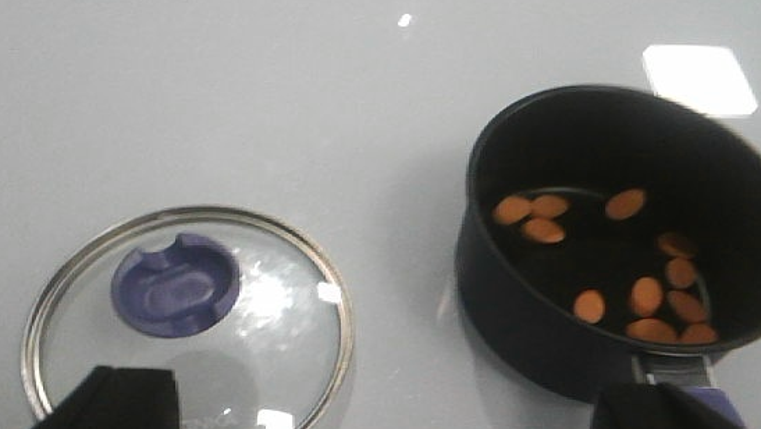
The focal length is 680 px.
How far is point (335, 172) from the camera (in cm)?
45.7
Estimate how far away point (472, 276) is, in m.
0.359
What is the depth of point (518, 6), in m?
0.578
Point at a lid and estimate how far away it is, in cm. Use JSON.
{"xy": [217, 295], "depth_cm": 33.5}
